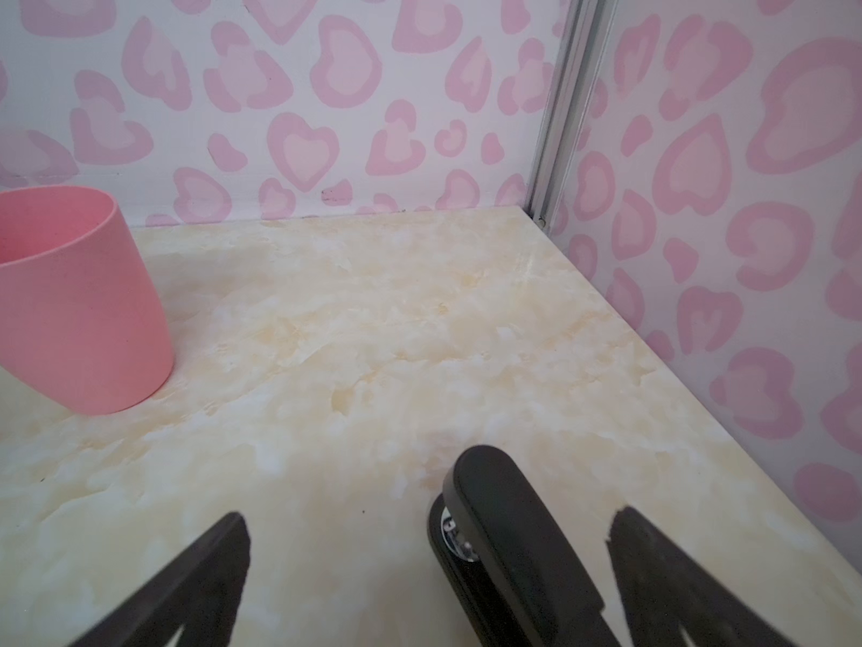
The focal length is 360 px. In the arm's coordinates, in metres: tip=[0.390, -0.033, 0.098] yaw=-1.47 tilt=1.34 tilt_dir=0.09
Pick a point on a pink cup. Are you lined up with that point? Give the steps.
Pink cup: pixel (28, 268)
Going straight down, the gripper lands at: (414, 627)
Error right in the picture ≈ -0.164 m
Error up in the picture ≈ 0.089 m
Picture right, in the arm's axes = (cos(yaw), sin(yaw)) = (cos(-1.47), sin(-1.47)) = (0.101, -0.995)
Picture up, in the arm's axes = (-sin(yaw), cos(yaw)) = (0.995, 0.101)
Move = error right * picture right + error up * picture up = -0.164 * (0.101, -0.995) + 0.089 * (0.995, 0.101) = (0.072, 0.172) m
Goal = tip + move = (0.390, -0.033) + (0.072, 0.172) = (0.462, 0.139) m
Length of the move = sqrt(0.072^2 + 0.172^2) = 0.186 m
Lined up (within 0.02 m)? 0.186 >= 0.02, so no
